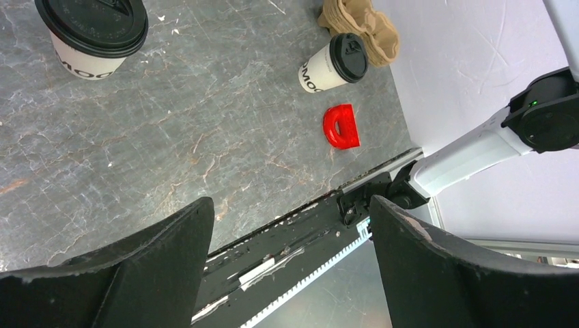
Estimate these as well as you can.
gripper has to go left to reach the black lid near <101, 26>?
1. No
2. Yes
2
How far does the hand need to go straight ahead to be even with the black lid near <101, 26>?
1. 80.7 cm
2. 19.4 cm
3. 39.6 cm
2
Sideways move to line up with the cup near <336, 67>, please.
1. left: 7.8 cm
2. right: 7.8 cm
2
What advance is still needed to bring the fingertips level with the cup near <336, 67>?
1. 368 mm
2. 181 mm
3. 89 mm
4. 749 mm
1
